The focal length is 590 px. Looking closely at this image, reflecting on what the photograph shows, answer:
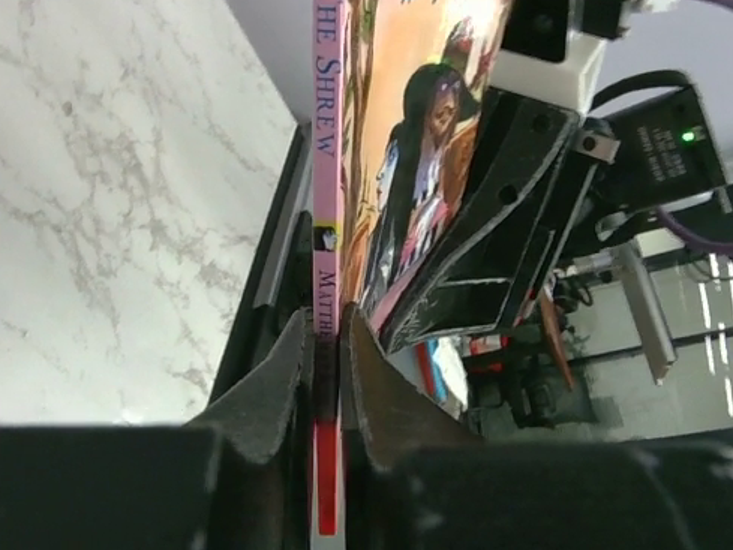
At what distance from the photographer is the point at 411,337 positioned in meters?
0.237

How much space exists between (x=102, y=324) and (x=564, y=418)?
4.108 metres

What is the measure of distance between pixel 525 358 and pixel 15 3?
13.110 ft

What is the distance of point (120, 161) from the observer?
1.452 ft

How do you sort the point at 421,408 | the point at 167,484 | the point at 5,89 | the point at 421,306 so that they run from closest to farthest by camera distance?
the point at 167,484 → the point at 421,408 → the point at 421,306 → the point at 5,89

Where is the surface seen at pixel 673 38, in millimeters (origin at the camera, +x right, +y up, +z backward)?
(392, 303, -751)

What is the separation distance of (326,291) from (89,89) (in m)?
0.392

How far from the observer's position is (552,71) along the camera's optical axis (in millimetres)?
259

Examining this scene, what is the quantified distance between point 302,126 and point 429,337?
634 mm

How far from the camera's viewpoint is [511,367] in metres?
4.101

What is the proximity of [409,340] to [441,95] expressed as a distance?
0.320ft

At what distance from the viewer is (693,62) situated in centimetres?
77.1

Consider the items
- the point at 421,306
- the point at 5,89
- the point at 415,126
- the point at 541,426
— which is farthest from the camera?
the point at 541,426

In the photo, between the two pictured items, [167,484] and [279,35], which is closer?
[167,484]

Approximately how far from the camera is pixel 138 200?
0.451m

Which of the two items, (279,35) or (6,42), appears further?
(279,35)

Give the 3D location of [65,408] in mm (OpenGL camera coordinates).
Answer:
(-181, -80, -345)

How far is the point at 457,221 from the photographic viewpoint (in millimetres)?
238

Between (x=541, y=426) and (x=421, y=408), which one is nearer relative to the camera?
(x=421, y=408)

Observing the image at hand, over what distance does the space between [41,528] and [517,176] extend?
0.232 m

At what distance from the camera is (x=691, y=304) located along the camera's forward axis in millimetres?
4411

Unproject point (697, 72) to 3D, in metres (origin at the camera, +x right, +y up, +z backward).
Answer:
(0.437, 0.268, -0.781)

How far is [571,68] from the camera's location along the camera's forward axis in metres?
0.255
